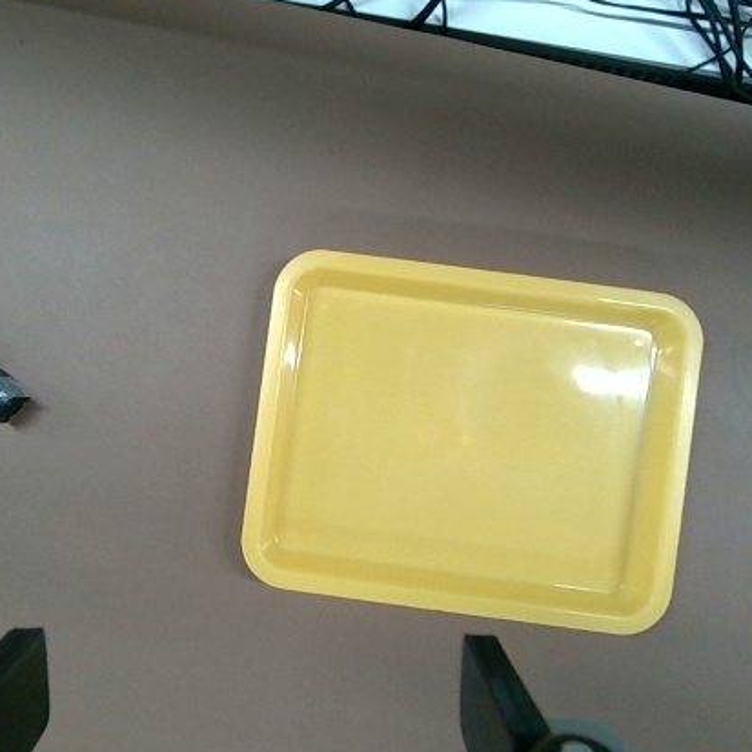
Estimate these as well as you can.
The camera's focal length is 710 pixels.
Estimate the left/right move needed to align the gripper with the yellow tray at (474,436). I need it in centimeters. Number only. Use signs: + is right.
14.9

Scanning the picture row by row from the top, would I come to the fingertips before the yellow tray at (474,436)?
no

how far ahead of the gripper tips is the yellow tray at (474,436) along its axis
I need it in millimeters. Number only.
403

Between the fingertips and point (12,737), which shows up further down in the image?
point (12,737)

